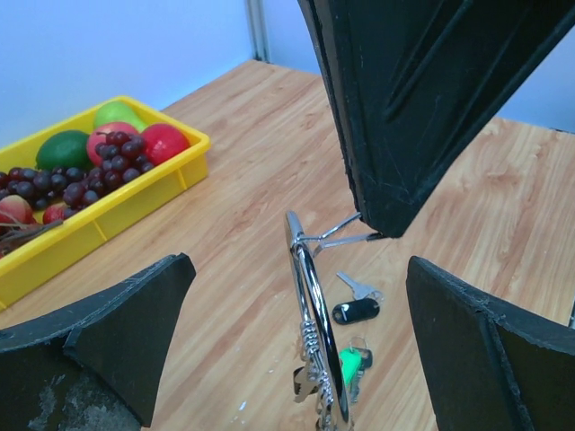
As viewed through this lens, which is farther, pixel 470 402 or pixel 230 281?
pixel 230 281

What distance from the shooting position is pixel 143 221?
0.521 metres

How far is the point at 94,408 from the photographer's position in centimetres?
8.4

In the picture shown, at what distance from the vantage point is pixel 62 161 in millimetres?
571

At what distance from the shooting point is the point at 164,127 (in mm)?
552

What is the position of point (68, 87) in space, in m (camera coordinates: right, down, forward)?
(-0.351, -0.205, 0.628)

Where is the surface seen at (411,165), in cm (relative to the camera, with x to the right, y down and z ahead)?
(3.4, -1.4, 10.6)

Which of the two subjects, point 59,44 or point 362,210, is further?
point 59,44

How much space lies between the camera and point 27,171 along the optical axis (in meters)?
0.529

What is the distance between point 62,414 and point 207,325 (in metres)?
0.336

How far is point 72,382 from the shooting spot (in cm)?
7.6

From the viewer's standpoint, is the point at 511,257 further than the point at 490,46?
Yes

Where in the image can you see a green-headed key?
(349, 364)

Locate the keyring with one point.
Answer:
(311, 304)

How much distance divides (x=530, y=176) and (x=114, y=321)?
56.5 centimetres

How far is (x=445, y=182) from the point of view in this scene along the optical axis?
20.53 inches

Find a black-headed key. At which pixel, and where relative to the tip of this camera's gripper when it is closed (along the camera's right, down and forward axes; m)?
(356, 311), offset (0.066, 0.076, 0.236)

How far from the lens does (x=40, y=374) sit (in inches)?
2.60

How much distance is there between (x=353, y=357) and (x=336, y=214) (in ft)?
0.644

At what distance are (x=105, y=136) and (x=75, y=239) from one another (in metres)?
0.154
